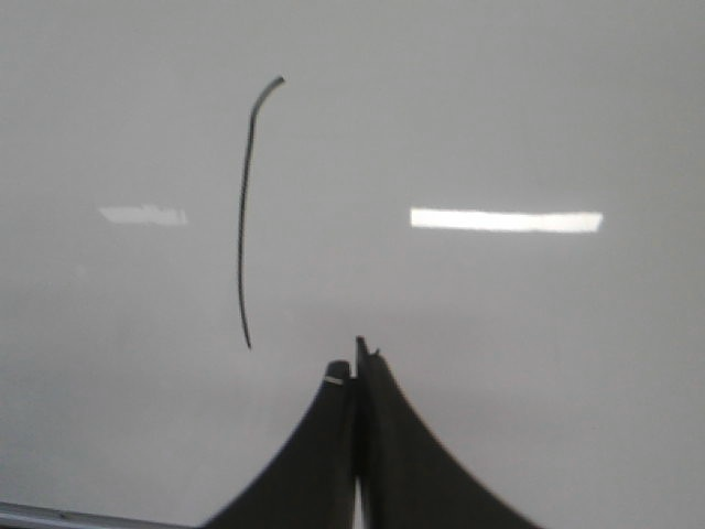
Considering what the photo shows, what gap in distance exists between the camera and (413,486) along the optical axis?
0.069 meters

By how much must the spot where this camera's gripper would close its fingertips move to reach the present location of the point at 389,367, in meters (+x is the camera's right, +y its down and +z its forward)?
(0.026, 0.050, 0.268)

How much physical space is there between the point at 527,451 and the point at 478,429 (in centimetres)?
3.5

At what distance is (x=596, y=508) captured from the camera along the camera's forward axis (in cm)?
36.6

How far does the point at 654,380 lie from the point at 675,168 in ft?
0.454

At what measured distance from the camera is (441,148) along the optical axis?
380 millimetres

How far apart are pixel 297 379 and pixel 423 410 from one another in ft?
0.305

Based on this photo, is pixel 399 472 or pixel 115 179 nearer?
pixel 399 472

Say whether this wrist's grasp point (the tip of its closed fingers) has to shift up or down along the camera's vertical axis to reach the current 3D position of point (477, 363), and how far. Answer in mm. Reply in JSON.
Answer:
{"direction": "down", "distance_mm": 45}

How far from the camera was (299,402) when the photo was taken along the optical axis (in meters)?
0.398

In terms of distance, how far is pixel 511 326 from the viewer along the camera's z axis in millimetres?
370

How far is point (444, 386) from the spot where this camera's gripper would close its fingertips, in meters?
0.277

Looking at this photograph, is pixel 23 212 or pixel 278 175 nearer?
pixel 278 175

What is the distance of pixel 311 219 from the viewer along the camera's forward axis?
0.396 metres

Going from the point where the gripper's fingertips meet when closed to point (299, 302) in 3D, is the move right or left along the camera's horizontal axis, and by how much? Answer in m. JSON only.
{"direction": "left", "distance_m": 0.040}

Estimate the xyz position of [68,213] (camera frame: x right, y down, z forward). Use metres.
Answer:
(-0.221, -0.030, 0.432)

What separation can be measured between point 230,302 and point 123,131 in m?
0.159

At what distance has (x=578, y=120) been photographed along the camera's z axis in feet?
1.192

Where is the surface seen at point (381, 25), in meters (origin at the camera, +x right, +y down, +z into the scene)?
(0.024, -0.162, 0.392)

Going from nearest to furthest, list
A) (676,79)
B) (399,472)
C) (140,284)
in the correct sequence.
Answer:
(399,472)
(676,79)
(140,284)

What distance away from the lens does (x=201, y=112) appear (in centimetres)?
41.5

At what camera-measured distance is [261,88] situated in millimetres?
407

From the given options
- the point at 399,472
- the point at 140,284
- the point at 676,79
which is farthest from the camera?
the point at 140,284

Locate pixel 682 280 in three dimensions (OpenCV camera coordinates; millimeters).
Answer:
(215, 18, 353)

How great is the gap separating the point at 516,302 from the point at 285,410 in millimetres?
183

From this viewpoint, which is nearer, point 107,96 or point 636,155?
point 636,155

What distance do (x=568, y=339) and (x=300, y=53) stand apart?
0.911ft
